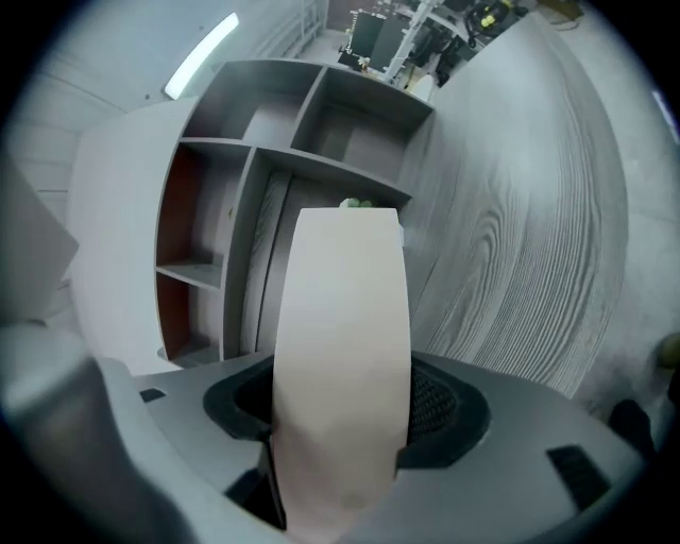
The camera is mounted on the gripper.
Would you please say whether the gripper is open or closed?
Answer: Closed around a pale object
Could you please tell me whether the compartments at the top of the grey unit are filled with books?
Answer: No, the compartments at the top look empty.
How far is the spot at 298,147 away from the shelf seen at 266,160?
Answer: approx 7.6 cm
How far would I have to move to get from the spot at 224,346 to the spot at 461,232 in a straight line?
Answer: approx 52.8 cm
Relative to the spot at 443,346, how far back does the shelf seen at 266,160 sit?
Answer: Approximately 13.8 cm.
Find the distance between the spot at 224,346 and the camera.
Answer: Maybe 33.1 cm.
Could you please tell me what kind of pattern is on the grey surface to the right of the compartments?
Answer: A wood-grain pattern
